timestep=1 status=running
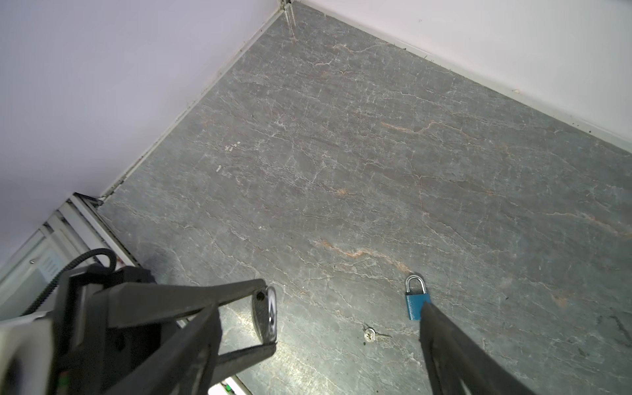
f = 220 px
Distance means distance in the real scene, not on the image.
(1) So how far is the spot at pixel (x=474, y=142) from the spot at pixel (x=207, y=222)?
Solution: 0.558 m
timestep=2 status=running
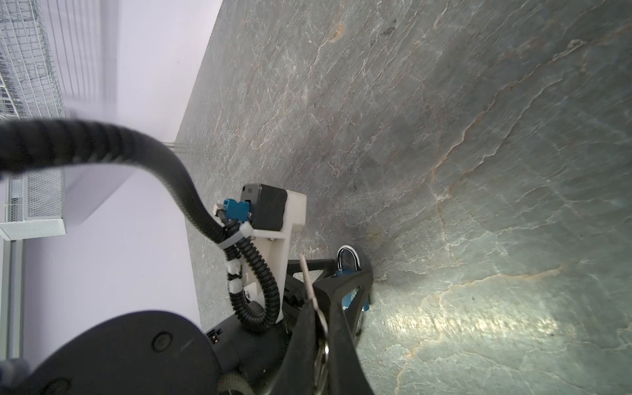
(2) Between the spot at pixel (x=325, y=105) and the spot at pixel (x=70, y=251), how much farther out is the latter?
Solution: 0.374 m
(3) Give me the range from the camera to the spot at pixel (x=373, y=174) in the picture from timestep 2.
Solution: 0.225 m
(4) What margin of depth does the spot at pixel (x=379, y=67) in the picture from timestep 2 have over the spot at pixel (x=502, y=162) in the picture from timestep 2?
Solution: 0.063 m
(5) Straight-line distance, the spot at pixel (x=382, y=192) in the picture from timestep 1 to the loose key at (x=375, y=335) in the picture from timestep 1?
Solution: 0.230 m
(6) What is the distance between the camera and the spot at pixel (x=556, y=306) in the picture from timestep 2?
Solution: 0.137 m
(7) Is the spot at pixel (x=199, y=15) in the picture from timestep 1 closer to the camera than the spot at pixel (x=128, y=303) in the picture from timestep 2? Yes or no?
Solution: yes
